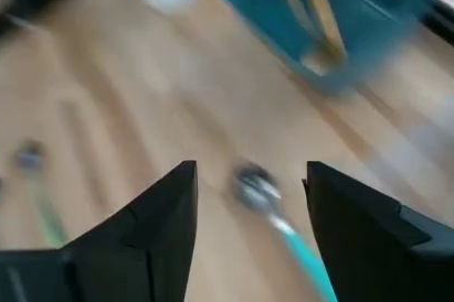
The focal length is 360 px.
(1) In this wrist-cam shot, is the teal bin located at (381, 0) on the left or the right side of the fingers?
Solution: Right.
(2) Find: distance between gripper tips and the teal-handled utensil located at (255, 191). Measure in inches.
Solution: About 10.0 inches.
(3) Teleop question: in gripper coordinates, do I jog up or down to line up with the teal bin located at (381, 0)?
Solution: Up.
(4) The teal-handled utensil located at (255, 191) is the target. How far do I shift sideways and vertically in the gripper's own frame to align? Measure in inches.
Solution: Right: 0.9 inches, then down: 5.6 inches.
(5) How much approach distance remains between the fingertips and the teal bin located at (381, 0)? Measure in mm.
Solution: About 300 millimeters.
